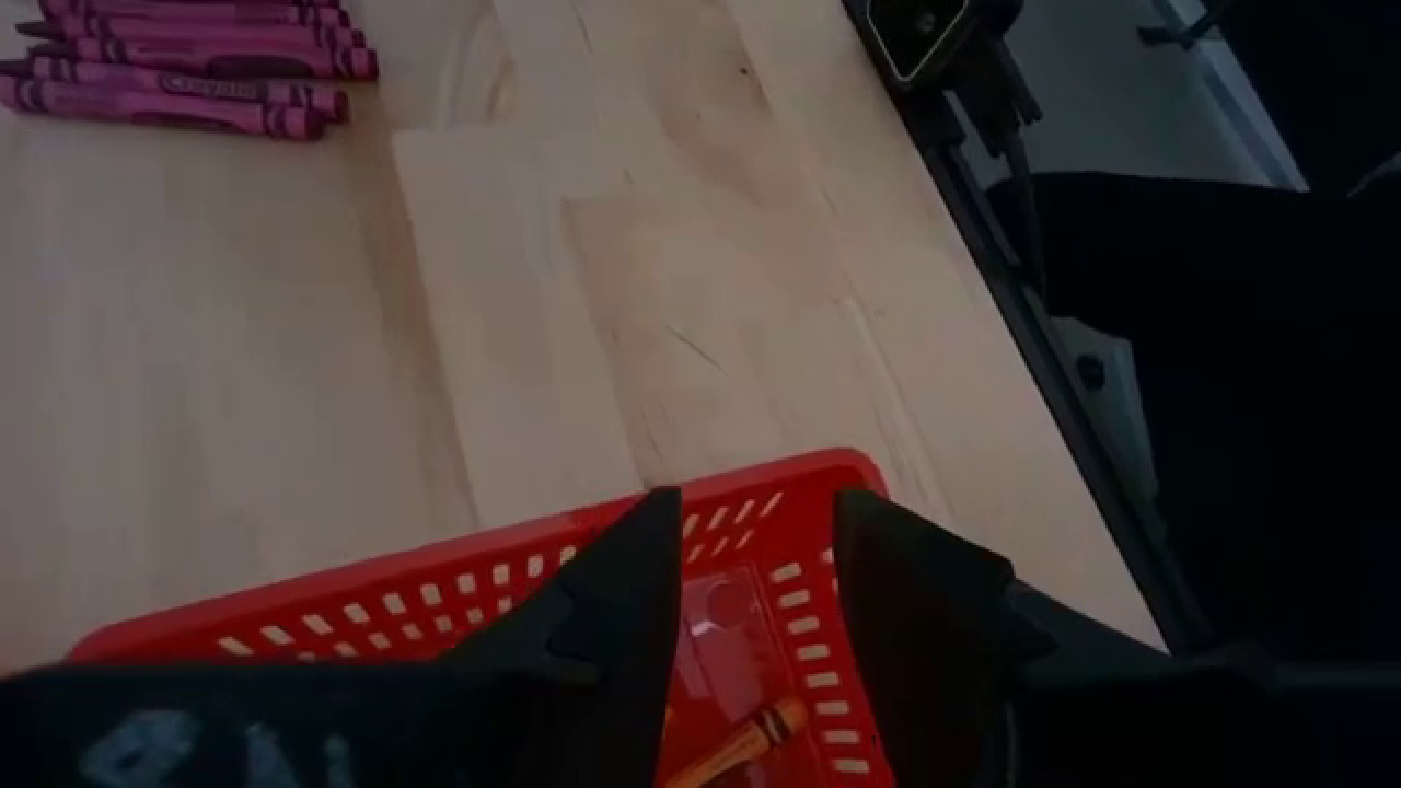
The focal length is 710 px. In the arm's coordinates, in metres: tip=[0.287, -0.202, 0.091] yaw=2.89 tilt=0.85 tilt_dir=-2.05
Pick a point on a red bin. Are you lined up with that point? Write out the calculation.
Red bin: pixel (793, 502)
Where the gripper would land if it went straight down: (656, 627)
Error right in the image ~ 0.025 m
Error up in the image ~ 0.024 m
Image right, in the arm's axes = (cos(yaw), sin(yaw)) = (cos(2.89), sin(2.89)) = (-0.969, 0.249)
Image up, in the arm's axes = (-sin(yaw), cos(yaw)) = (-0.249, -0.969)
Move = error right * image right + error up * image up = 0.025 * (-0.969, 0.249) + 0.024 * (-0.249, -0.969) = (-0.030, -0.017) m
Target = tip + move = (0.287, -0.202) + (-0.030, -0.017) = (0.257, -0.219) m
Distance to move = sqrt((-0.030)**2 + (-0.017)**2) = 0.034 m
Lined up (within 0.02 m)? 0.034 >= 0.02, so no
